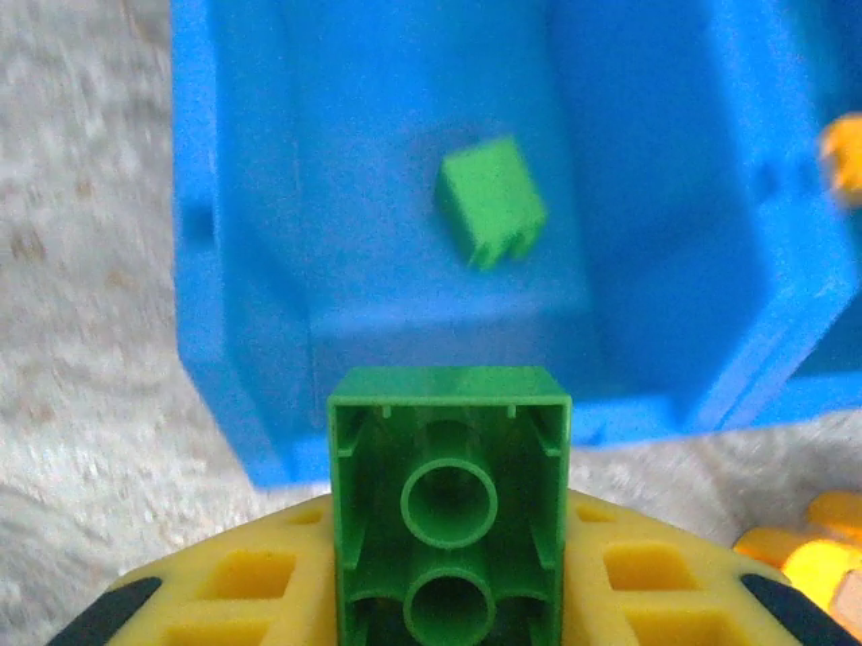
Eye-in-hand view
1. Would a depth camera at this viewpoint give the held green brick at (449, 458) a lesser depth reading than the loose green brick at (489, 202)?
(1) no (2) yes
2
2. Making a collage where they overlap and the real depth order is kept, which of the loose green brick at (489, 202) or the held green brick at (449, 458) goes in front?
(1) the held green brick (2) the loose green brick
1
